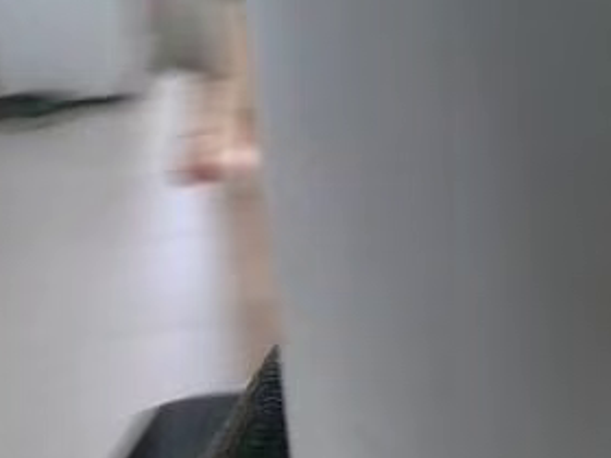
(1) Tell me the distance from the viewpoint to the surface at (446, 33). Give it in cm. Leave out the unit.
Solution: 4.5
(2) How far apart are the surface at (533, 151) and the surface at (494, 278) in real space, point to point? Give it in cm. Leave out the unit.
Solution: 0.8
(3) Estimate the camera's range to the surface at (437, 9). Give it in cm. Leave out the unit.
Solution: 4.5
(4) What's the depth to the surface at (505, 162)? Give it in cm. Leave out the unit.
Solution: 4.6
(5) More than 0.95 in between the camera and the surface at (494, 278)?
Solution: Yes.
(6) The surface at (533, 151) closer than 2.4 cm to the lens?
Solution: No.
